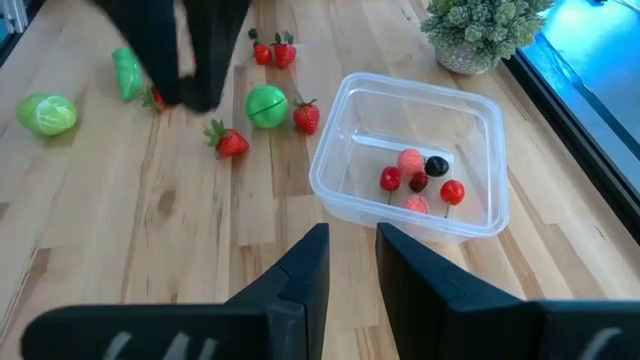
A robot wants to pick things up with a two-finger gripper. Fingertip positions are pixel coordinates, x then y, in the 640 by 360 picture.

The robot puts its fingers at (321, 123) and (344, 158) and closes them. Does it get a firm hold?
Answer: No

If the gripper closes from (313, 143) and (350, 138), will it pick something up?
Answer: Yes

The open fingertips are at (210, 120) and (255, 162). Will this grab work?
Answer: Yes

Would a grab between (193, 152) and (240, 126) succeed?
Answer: Yes

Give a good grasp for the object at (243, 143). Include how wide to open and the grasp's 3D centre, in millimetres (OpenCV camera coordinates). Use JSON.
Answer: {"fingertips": [[206, 155], [245, 133]], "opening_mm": 51, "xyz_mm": [-112, -43, 370]}

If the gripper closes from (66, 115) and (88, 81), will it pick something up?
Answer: No

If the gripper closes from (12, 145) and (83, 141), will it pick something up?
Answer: No

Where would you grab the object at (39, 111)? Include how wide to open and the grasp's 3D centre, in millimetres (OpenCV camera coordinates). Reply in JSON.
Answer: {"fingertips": [[27, 148], [77, 99]], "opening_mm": 83, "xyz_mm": [-315, -69, 375]}

